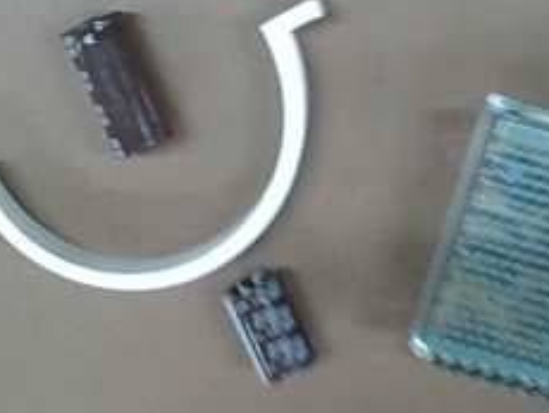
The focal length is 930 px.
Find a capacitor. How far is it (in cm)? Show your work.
Position in the image: (268, 325)
Edges: (247, 275), (294, 374)
Span in the image = sqrt((294 - 247)^2 + (374 - 275)^2) = 110 px
Physical span ≈ 5.2 cm
Distance from the camera = focal length * physical span / span in the image = 930 * 5.2 / 110 = 44.0 cm
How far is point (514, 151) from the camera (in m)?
0.392
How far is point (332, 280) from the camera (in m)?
0.447
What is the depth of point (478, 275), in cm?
40.9
